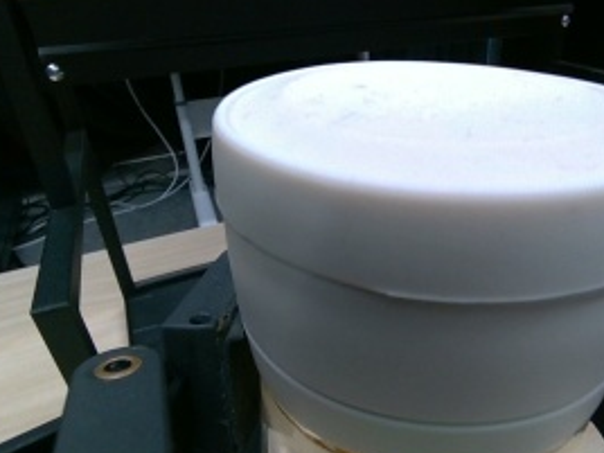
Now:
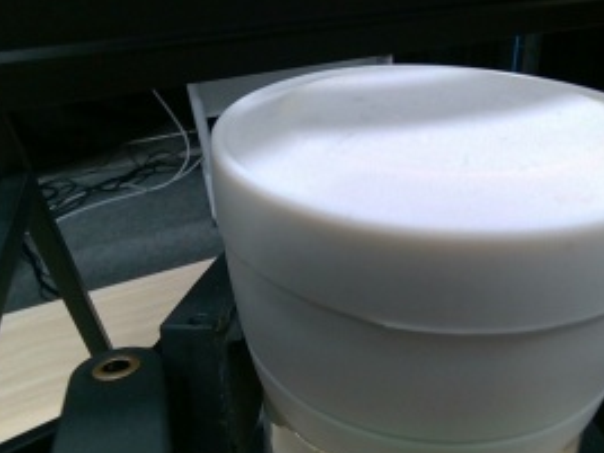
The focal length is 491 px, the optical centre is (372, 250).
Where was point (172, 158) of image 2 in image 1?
[161, 178]
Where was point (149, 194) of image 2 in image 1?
[138, 212]
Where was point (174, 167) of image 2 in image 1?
[162, 187]
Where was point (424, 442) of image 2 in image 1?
moved
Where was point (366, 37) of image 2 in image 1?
[324, 41]
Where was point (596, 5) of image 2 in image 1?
[494, 23]
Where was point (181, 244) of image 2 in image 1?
hidden
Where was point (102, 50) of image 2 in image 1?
[142, 45]
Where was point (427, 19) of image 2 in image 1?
[367, 29]
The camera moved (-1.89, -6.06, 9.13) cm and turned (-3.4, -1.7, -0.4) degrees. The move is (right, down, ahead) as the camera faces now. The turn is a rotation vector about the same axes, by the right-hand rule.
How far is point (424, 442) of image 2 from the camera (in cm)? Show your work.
Same point in image 1: it moved, so can't triangulate
Depth ≈ 6.1 cm
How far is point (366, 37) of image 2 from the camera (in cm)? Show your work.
Same point in image 1: (324, 41)
Lens distortion: small
Corrected for the turn = (324, 41) rotated by (3.4, 1.7, 0.4) degrees = (339, 6)
Shift in y = 6 - 37 = -31 px
Pixels from centre = 6 - 250 = -244 px
Depth = (focal length × move down - pixels from centre × move ahead) / shift = (491 × (-6.06) - (-244) × 9.13) / (-31) = (-2975.46 - (-2227.72)) / (-31) = -747.74 / (-31) = 24.1 cm
